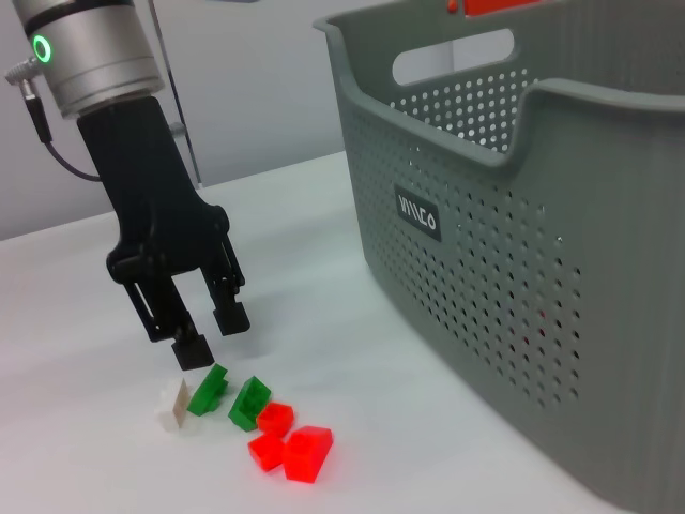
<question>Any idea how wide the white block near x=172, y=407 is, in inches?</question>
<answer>0.7 in, roughly.</answer>
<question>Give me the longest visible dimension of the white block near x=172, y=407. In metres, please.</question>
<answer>Around 0.036 m long.</answer>
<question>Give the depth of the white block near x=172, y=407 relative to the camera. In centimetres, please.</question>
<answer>It's about 39.9 cm away.</answer>
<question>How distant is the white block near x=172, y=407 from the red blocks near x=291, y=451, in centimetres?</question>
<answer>It's about 9.1 cm.</answer>
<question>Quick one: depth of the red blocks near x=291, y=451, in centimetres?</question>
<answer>The depth is 35.2 cm.</answer>
